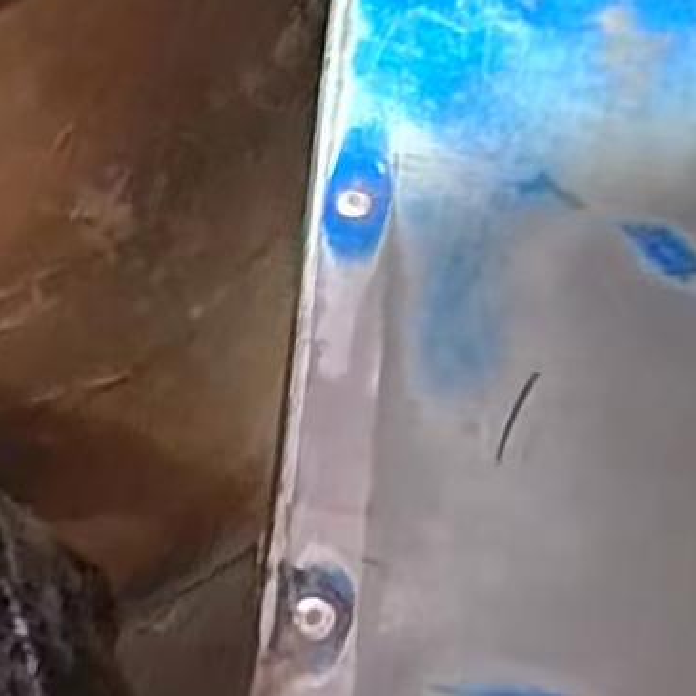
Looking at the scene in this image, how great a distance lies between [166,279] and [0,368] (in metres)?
0.07

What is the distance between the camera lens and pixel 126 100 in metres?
0.36

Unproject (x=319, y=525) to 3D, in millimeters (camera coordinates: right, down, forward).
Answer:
(-5, 31, 214)

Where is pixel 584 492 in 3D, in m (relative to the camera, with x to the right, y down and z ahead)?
(0.043, 0.026, 0.220)

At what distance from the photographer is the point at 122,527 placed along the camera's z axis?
584mm

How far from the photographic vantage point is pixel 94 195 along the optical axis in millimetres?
382

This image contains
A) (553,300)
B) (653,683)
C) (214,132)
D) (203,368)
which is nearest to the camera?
(653,683)

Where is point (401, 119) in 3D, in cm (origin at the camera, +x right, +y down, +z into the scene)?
(1.2, -4.9, 25.2)

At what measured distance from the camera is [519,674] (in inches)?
8.08

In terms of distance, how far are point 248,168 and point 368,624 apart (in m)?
0.26

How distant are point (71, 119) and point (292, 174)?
13.1 cm

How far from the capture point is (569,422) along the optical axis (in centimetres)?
22.6

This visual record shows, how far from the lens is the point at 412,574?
0.21 m

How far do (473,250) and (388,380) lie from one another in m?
0.03

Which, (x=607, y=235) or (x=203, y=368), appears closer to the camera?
(x=607, y=235)

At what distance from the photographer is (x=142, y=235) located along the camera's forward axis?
419mm

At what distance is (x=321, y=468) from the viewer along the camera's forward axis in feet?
0.72

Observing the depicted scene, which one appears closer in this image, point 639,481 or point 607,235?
point 639,481

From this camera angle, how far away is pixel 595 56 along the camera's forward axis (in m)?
0.27

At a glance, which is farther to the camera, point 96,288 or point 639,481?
point 96,288

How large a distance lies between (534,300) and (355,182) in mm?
44

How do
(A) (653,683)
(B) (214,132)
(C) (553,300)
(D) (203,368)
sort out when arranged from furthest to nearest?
(D) (203,368) → (B) (214,132) → (C) (553,300) → (A) (653,683)

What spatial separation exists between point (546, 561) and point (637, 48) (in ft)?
0.40
